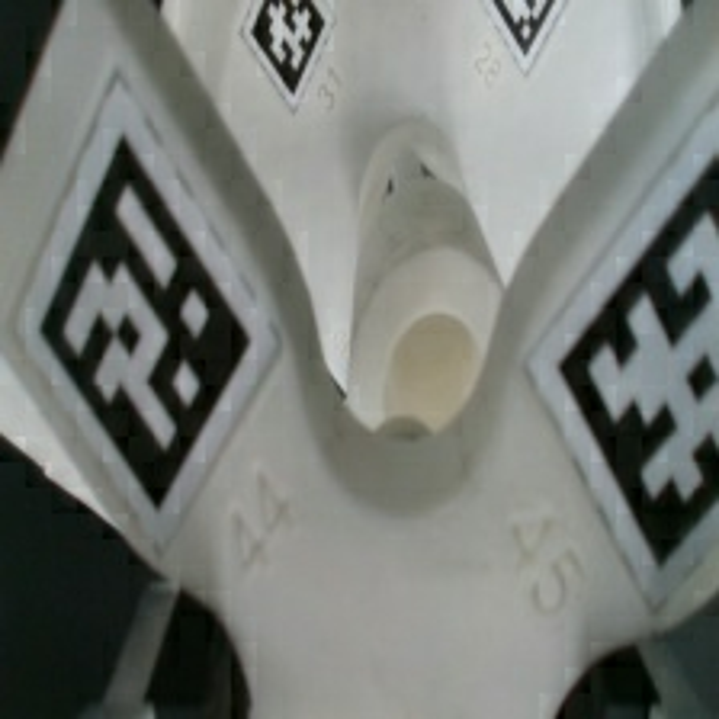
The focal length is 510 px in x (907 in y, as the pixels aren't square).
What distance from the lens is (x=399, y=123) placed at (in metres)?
0.200

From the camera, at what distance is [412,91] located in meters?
0.198

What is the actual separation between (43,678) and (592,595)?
0.951 ft

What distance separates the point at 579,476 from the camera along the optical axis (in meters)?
0.063

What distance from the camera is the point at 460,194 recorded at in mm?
155

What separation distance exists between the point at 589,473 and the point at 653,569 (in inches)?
0.49

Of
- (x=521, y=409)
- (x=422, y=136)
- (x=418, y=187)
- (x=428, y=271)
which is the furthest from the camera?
(x=422, y=136)

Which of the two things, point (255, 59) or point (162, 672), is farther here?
point (255, 59)

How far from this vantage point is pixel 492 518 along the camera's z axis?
6.6cm

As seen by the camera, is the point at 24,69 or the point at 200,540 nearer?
the point at 200,540

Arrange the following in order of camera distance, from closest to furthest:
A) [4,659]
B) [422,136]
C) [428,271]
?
[428,271] → [422,136] → [4,659]

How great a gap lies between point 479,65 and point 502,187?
29 millimetres

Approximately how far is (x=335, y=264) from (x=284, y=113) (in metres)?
0.040

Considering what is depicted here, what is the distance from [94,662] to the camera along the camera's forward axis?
26.1 centimetres

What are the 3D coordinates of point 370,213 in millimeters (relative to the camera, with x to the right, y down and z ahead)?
(2, -27, 170)

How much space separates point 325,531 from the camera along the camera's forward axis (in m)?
0.067

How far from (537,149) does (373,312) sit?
11.3 centimetres

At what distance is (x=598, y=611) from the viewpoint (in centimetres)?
6.8

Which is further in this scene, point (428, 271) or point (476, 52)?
point (476, 52)

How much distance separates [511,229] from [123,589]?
8.13 inches

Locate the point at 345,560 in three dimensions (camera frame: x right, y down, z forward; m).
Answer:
(-0.003, 0.016, 0.068)

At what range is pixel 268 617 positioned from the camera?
0.071 meters

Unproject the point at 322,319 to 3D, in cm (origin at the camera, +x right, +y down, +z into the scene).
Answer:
(-1.8, -0.8, 21.9)
